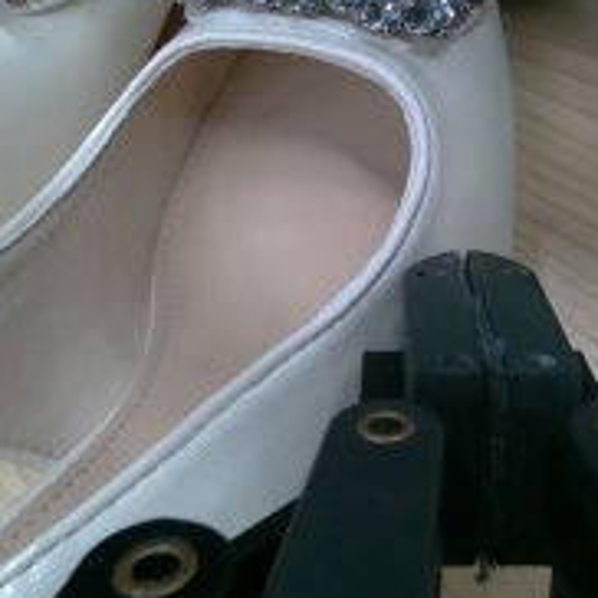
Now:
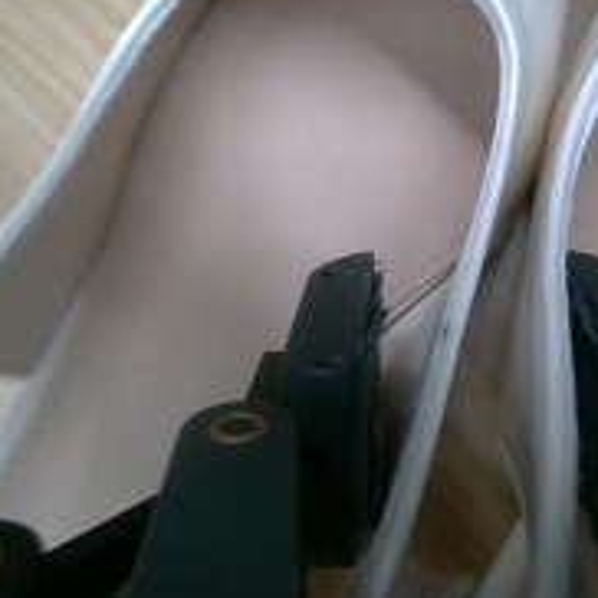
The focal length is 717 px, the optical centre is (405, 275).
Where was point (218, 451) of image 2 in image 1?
on the gripper
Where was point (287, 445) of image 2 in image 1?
on the gripper
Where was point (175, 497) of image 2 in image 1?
on the gripper
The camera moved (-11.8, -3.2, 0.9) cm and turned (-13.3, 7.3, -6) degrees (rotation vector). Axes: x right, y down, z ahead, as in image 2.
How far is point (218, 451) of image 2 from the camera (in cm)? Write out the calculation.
Match in image 1: it moves with the camera, so can't triangulate
Depth ≈ 6.8 cm
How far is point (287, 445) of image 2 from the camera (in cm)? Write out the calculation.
Match in image 1: it moves with the camera, so can't triangulate
Depth ≈ 6.8 cm
